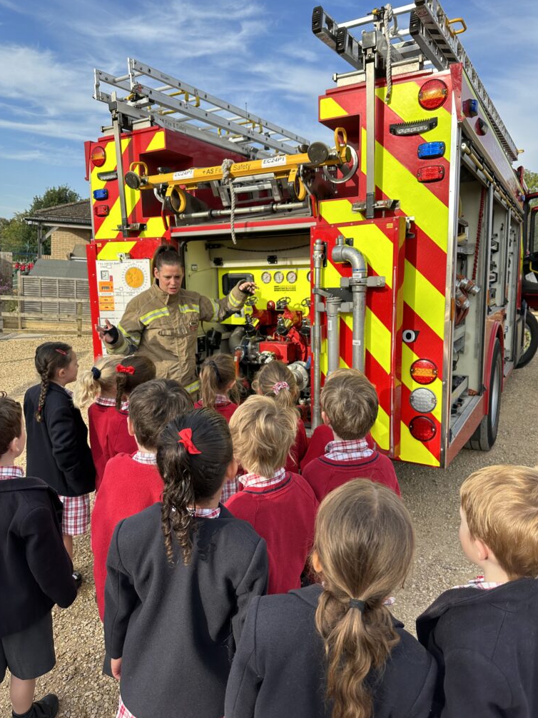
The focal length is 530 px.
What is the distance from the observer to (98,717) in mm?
2073

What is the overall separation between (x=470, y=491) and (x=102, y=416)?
190 cm

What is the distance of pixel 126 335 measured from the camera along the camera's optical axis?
11.9ft

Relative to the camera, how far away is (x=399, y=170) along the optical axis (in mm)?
2985

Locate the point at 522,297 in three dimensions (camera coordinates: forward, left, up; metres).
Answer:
(8.03, -3.84, 0.93)

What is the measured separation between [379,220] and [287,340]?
126 centimetres

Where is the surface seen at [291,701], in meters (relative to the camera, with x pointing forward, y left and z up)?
(1.10, -0.05, -0.71)

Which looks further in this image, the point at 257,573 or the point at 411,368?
the point at 411,368

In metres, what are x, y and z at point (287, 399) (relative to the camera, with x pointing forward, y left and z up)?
(2.56, -0.09, -0.19)

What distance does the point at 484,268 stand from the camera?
13.4 ft

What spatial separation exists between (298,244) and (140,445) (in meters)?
2.73

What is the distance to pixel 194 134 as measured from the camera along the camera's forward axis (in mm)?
4309

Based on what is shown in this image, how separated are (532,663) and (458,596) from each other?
179 millimetres

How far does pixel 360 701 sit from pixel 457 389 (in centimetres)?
327

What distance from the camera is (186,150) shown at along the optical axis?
162 inches

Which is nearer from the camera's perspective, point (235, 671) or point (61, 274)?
point (235, 671)

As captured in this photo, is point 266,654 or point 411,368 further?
point 411,368

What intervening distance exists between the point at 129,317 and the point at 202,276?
3.32 ft

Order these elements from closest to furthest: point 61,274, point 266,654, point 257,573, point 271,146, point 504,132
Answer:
point 266,654
point 257,573
point 504,132
point 271,146
point 61,274

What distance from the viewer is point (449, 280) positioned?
9.70 ft

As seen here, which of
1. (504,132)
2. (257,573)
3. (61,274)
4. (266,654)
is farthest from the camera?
(61,274)

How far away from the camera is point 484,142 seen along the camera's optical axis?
3.56 meters

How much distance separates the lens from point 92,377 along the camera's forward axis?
2.55 metres
